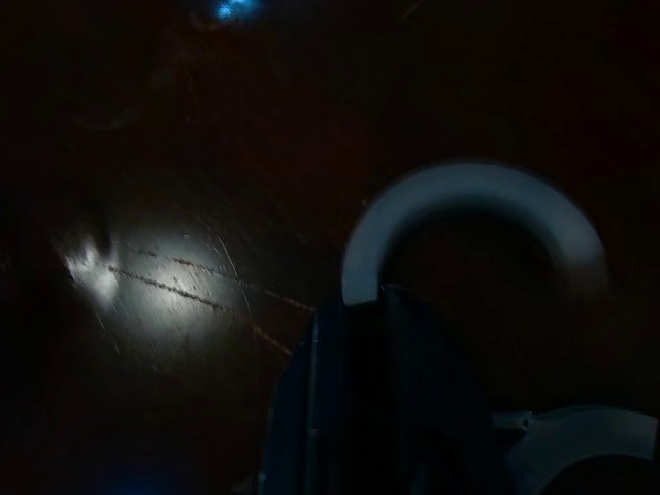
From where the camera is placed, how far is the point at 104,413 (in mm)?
113

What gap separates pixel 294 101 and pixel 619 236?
0.302 feet

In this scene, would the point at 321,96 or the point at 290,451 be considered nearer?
the point at 290,451

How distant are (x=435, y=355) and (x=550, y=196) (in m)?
0.048

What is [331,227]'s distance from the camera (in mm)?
116

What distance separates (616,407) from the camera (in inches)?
3.61

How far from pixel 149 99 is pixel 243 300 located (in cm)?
7.1

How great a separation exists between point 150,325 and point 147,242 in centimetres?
2.4

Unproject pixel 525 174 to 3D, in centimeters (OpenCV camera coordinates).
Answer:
(4.5, -1.5, 9.7)

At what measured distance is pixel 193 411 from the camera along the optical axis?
110 millimetres

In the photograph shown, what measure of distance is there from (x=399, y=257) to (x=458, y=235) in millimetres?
15

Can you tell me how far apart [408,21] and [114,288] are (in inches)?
4.50

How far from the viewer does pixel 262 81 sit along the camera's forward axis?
0.127 metres

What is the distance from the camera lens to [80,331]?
0.119 meters

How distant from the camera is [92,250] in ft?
0.408

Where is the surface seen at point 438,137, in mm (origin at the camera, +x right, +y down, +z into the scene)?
(30, -29, 117)

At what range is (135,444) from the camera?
4.36 inches

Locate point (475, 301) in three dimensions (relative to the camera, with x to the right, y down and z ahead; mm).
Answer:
(35, 14, 101)

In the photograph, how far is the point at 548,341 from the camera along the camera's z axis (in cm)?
9.8

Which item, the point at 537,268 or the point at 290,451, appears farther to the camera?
the point at 537,268

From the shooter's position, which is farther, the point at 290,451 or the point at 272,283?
the point at 272,283
